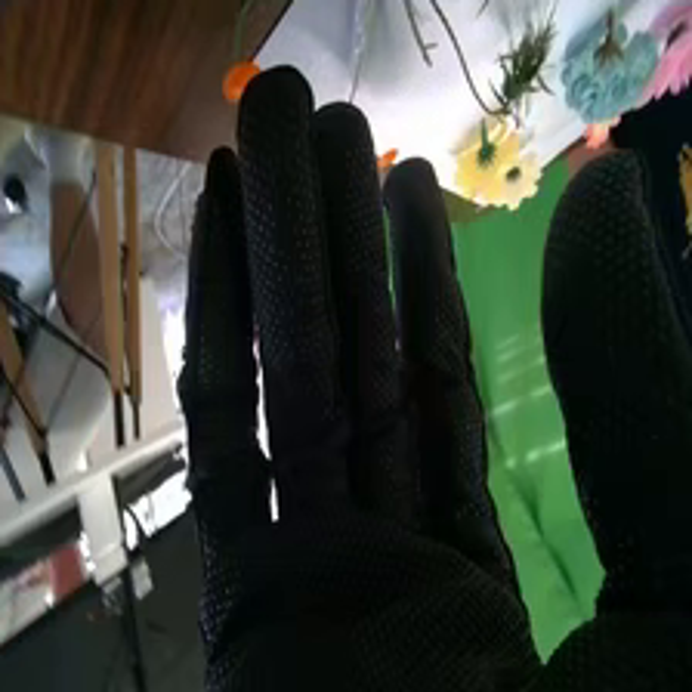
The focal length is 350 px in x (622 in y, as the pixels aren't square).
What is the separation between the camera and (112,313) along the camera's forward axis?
910mm

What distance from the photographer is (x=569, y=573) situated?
4.368 feet

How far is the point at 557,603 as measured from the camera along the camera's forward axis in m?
1.355

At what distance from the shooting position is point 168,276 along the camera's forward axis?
2180 mm

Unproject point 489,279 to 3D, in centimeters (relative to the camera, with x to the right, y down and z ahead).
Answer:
(55.9, -14.4, 138.9)

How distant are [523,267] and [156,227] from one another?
5.691 feet

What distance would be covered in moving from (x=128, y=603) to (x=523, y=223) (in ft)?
4.548

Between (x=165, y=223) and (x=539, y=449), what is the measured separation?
6.041 ft

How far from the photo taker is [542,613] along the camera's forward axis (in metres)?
1.380

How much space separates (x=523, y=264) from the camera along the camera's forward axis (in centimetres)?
133.4

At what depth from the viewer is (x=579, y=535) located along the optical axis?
4.299ft

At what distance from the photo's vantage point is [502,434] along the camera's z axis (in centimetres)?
140.6

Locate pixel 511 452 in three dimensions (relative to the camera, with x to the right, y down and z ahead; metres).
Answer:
(0.650, 0.246, 1.396)

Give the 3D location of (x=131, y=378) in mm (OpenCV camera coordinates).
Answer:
(-626, 56, 995)

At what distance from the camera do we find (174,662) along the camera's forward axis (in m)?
0.683

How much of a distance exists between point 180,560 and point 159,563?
0.133 ft
